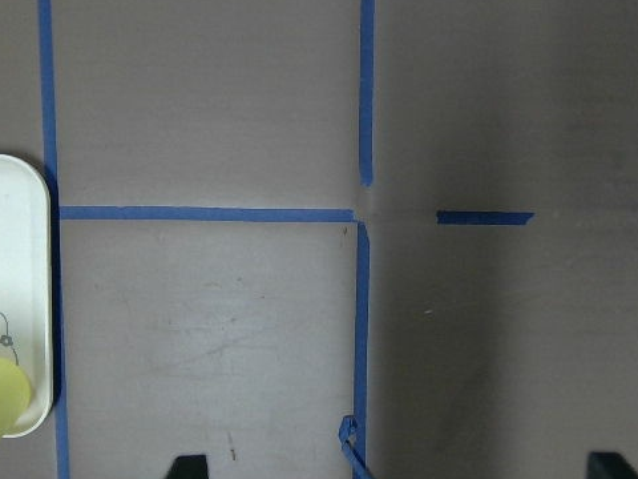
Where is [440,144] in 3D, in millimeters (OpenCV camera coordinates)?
(93, -72, 463)

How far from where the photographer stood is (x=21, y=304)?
1.633ft

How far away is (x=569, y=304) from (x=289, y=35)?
0.980ft

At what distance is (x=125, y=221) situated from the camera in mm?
487

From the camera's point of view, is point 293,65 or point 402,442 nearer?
point 293,65

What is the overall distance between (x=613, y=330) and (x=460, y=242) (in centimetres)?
14.0

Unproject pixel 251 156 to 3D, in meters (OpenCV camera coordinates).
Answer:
(-0.051, -0.064, 0.474)

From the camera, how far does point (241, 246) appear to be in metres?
0.483

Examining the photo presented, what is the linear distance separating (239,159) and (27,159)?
16.4 centimetres

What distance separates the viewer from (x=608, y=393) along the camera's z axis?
47.9cm

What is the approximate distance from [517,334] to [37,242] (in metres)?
0.381

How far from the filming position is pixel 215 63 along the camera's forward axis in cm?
46.7

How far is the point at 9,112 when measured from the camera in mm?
482

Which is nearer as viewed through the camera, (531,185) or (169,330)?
(531,185)

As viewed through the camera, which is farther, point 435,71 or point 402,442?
point 402,442

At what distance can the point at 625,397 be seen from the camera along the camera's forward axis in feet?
1.570

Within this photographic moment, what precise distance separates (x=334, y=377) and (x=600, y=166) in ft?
0.864

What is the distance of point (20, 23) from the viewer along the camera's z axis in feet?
1.550

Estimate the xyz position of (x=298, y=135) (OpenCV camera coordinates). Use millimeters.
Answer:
(-16, -80, 469)

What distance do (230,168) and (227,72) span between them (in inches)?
2.82

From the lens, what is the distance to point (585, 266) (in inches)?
18.41
